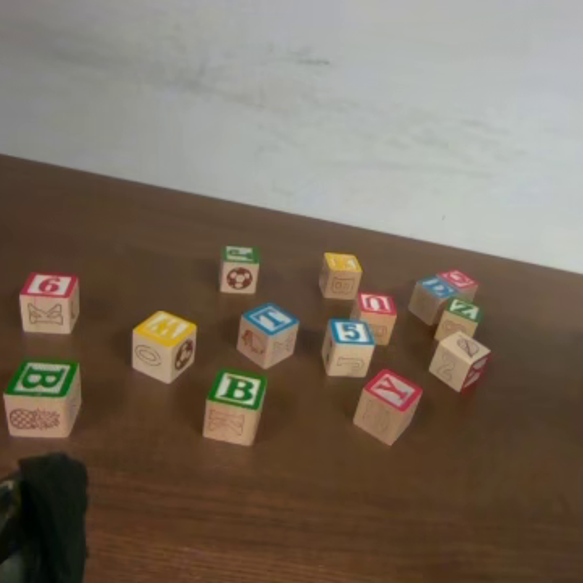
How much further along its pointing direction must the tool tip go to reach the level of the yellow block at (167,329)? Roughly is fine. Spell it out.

Twenty-three centimetres.

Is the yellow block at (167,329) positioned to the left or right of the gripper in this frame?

Left.

